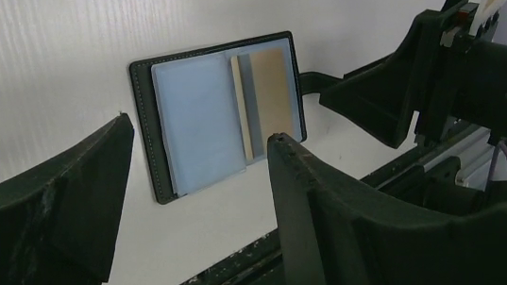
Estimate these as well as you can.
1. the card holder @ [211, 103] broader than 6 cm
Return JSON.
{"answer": true}
